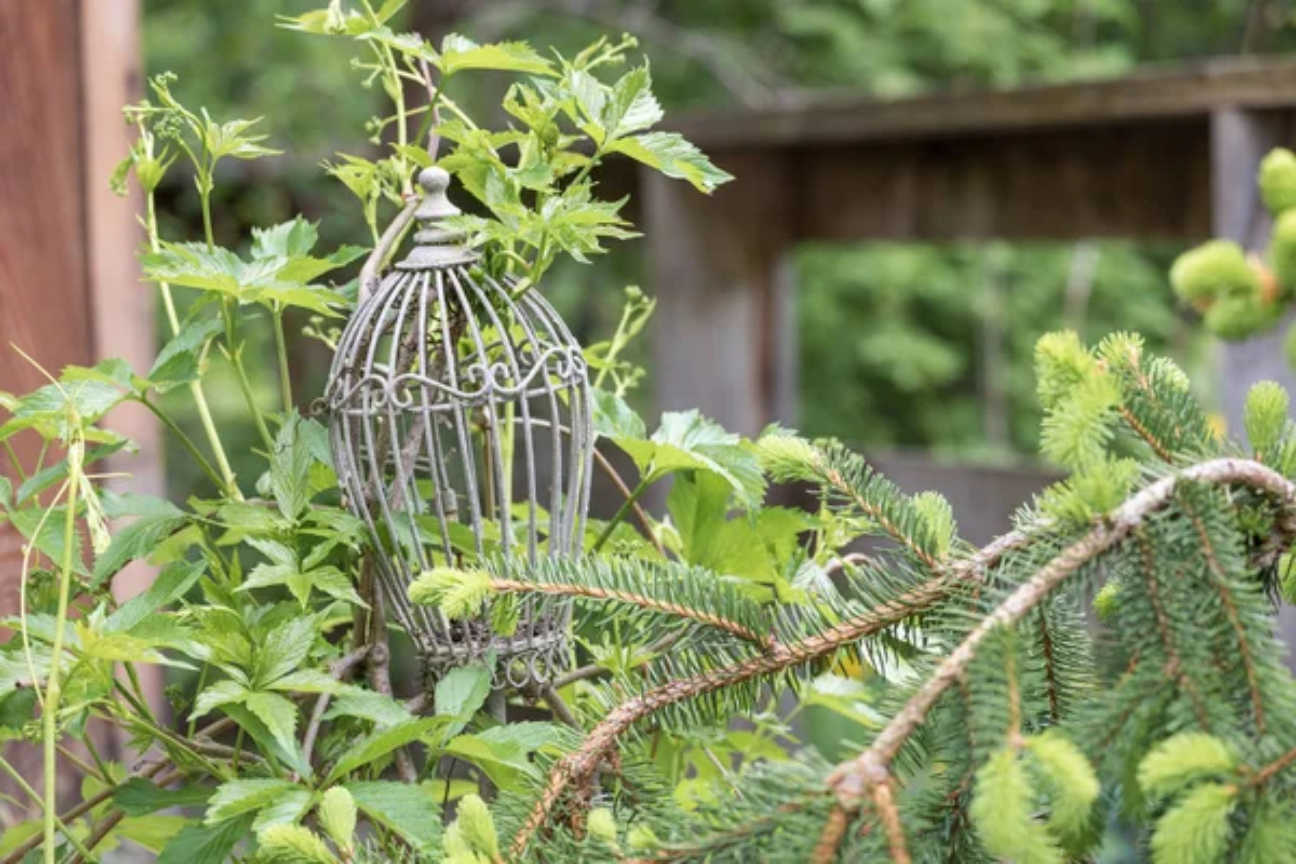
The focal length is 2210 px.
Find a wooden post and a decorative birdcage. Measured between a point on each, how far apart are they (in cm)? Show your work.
Wooden post: at (1253, 234), depth ≈ 249.0 cm
Decorative birdcage: at (463, 441), depth ≈ 126.4 cm
Offset in the image plane ≈ 81.9 cm
Depth offset = 249.0 - 126.4 = 122.6 cm
Total distance = sqrt(offset in the image plane^2 + depth offset^2) = sqrt(81.9^2 + 122.6^2) = 147.4 cm
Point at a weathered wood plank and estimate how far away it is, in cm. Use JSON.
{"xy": [1009, 184], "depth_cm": 296.3}
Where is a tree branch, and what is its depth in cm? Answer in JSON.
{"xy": [741, 675], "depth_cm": 122.2}
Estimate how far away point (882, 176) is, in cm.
311.8
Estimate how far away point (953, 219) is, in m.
3.032
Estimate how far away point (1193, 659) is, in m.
1.133
